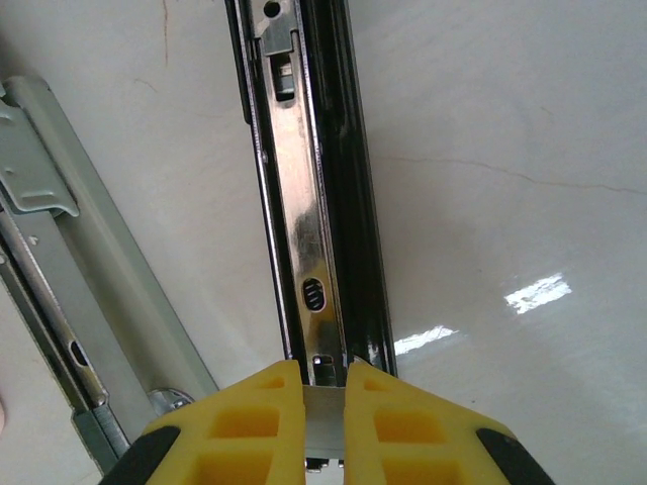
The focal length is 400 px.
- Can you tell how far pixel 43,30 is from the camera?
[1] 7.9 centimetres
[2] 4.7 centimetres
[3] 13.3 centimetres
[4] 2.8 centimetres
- [3] 13.3 centimetres
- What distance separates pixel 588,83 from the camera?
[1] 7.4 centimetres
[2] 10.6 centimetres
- [2] 10.6 centimetres
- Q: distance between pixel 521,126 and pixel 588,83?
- 2.0 centimetres
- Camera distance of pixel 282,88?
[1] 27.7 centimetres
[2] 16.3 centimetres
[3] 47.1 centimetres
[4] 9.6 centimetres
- [4] 9.6 centimetres
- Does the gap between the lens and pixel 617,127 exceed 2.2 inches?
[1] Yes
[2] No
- [1] Yes
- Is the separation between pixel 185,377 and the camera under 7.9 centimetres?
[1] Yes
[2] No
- [2] No
